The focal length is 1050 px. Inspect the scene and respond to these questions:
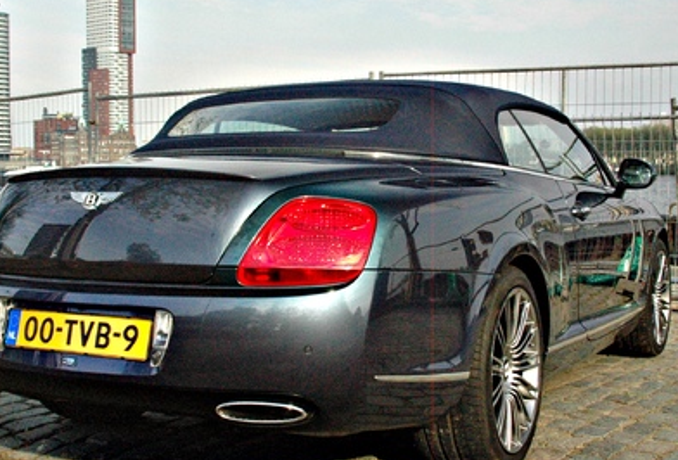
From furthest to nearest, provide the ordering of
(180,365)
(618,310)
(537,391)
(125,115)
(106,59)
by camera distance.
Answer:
(106,59) → (125,115) → (618,310) → (537,391) → (180,365)

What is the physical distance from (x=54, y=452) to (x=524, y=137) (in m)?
2.43

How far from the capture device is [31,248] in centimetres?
356

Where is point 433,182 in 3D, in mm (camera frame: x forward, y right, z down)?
(3641, 328, -165)

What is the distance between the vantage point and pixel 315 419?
10.4ft

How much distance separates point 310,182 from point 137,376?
80 centimetres

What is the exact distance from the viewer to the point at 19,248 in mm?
3596

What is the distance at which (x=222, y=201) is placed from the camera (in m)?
3.27

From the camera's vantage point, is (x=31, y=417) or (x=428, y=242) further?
(x=31, y=417)

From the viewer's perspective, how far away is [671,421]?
4.66 metres

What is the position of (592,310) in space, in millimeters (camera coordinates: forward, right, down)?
(4867, 1181, 375)

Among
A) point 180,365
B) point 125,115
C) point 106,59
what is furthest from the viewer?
point 106,59

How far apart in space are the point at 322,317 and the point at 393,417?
0.44 metres

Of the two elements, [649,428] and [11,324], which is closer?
[11,324]

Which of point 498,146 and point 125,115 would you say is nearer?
point 498,146

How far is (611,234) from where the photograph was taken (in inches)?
206

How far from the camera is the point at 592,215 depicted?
16.4ft

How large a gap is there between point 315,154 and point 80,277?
40.4 inches

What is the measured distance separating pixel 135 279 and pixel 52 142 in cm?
949

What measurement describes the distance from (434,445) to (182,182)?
4.13 ft

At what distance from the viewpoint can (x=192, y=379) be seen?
10.3ft

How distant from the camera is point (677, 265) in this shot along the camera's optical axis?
9.35m

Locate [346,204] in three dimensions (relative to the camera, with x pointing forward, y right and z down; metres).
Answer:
(3.25, 0.02, -0.08)
